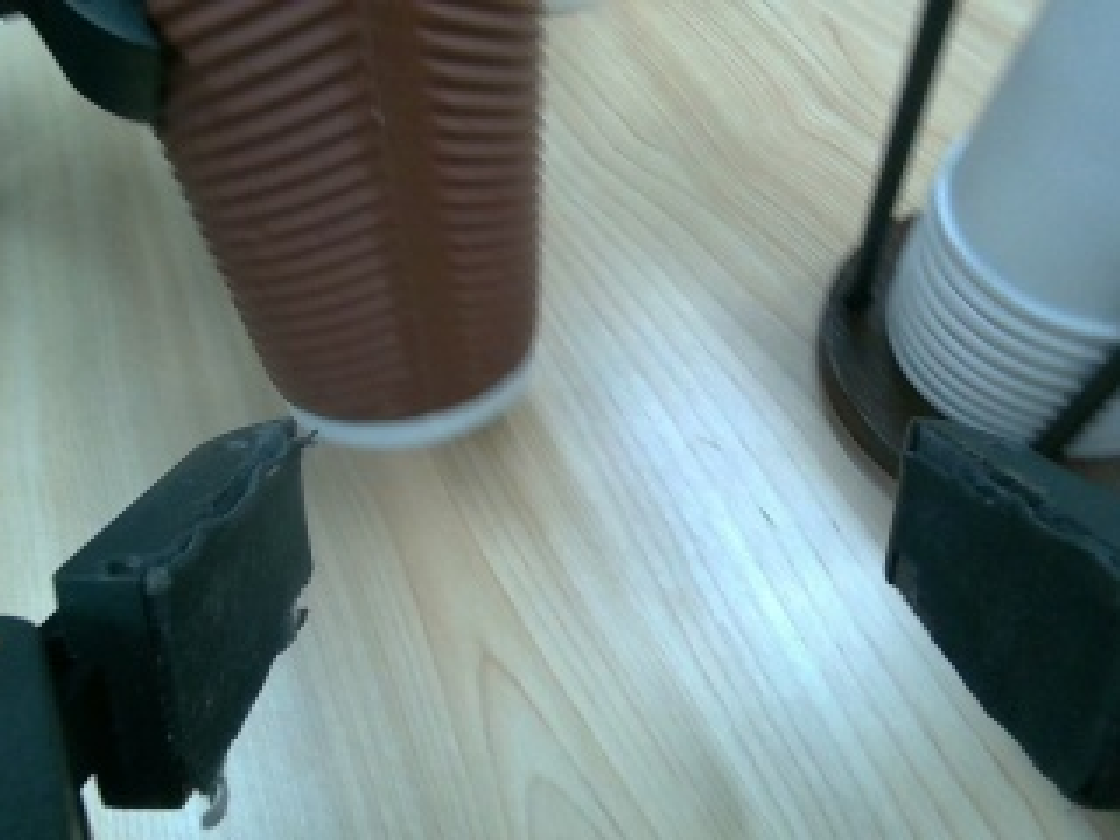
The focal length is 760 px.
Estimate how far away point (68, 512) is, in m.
0.227
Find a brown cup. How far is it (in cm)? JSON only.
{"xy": [351, 124], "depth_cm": 11.5}
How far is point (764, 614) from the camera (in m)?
0.184
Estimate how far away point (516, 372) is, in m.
0.166
